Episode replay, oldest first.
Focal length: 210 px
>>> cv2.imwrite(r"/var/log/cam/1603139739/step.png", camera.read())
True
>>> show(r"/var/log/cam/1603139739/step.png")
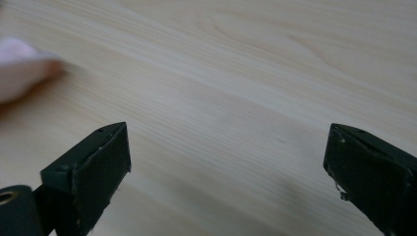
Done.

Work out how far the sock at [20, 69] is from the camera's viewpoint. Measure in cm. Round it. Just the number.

15

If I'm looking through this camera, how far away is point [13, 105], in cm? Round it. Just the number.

16

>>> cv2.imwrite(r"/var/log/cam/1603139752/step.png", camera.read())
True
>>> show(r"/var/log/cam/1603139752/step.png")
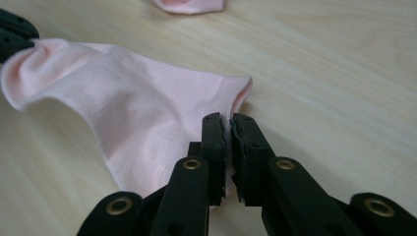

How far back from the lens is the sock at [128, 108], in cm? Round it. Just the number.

12

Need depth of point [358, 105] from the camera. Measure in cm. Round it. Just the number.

12

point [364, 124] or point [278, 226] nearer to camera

point [278, 226]

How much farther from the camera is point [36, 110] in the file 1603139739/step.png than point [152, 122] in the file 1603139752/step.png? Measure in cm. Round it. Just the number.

3

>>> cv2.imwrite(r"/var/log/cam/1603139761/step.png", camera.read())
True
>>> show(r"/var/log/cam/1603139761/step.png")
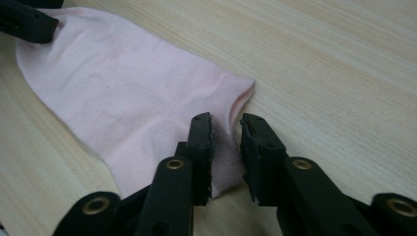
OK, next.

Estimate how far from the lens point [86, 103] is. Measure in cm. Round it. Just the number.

13

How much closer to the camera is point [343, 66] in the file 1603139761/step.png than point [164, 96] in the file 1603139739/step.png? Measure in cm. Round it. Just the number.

3

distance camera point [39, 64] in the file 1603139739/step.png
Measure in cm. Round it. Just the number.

16

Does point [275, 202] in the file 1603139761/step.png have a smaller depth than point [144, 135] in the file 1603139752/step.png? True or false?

true

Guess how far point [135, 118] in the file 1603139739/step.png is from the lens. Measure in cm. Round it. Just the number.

15

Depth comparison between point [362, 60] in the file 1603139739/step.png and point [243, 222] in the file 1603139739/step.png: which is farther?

point [362, 60] in the file 1603139739/step.png

